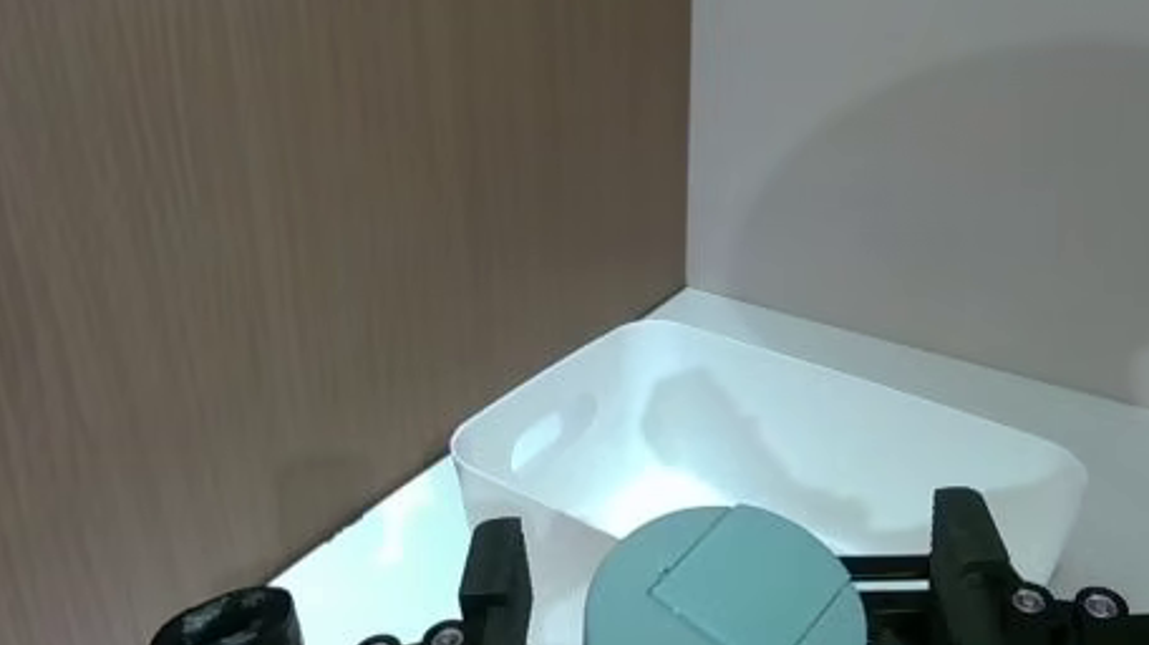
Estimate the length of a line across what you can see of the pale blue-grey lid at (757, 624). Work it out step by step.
Real size ≈ 4.6 cm
Edge pixels: (584, 644), (862, 612)
Size in the image = √((862 − 584)² + (644 − 612)²) = 280 px
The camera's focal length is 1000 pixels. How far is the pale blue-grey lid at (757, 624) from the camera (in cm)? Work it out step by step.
Depth = focal length × real size ÷ size in the image = 1000 × 4.6 ÷ 280 = 16.4 cm
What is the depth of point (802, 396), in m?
0.612
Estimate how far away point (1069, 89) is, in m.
0.725
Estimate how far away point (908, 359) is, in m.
0.841
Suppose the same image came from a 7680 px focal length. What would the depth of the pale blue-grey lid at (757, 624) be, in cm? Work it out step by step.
Depth = focal length × real size ÷ size in the image = 7680 × 4.6 ÷ 280 = 126.2 cm
